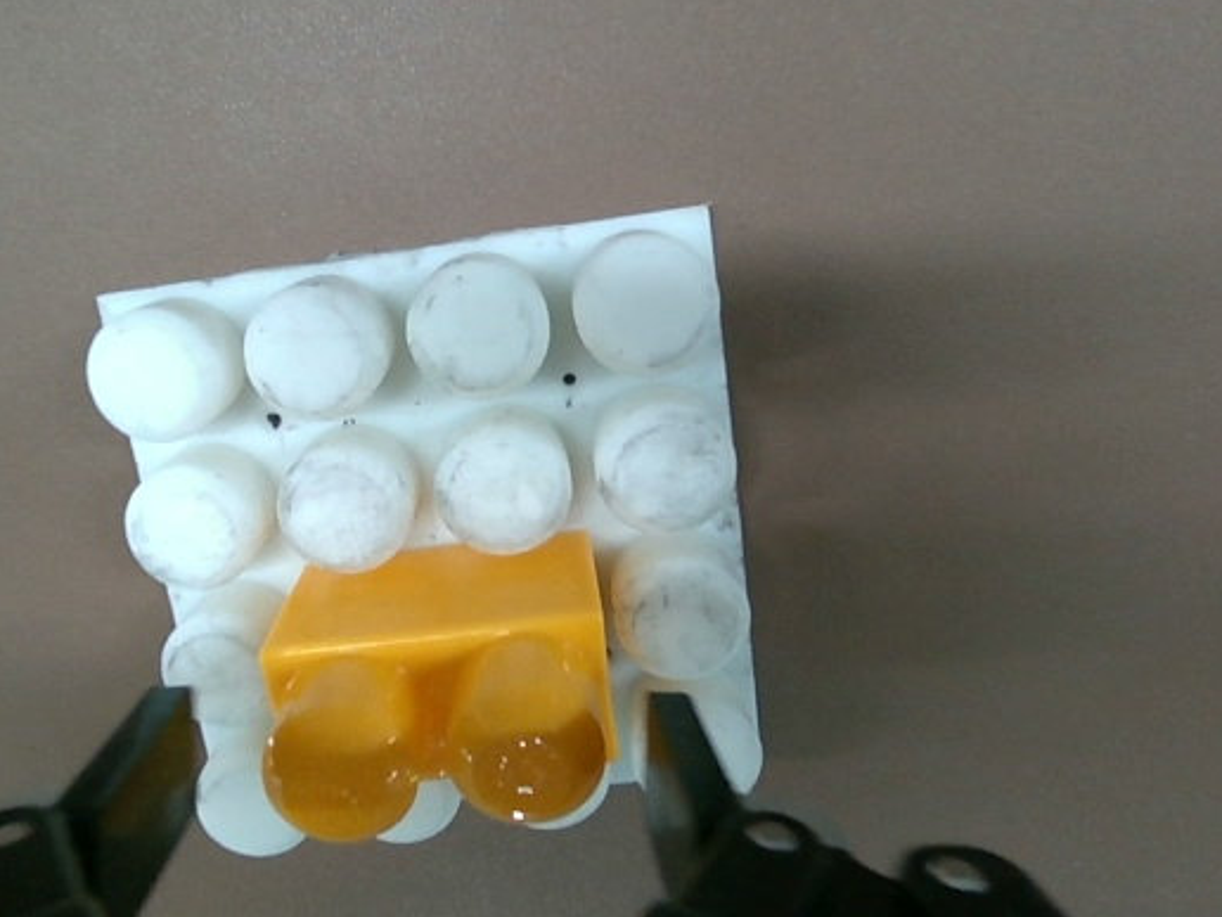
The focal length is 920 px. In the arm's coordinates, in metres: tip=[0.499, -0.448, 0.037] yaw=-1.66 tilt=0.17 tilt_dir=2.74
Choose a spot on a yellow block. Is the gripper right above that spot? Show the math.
Yellow block: at (439, 688)
Where the gripper would land: (421, 724)
Gap right in the picture ≈ 0.004 m
Gap up in the picture ≈ 0.010 m
Picture right, in the arm's axes = (cos(yaw), sin(yaw)) = (cos(-1.66), sin(-1.66)) = (-0.089, -0.996)
Picture up, in the arm's axes = (-sin(yaw), cos(yaw)) = (0.996, -0.089)
Move = gap right * picture right + gap up * picture up = 0.004 * (-0.089, -0.996) + 0.010 * (0.996, -0.089) = (0.010, -0.005) m
Target = tip + move = (0.499, -0.448) + (0.010, -0.005) = (0.509, -0.453) m
Distance to move = sqrt(0.010^2 + (-0.005)^2) = 0.011 m
Lined up (within 0.02 m)? 0.011 < 0.02, so yes
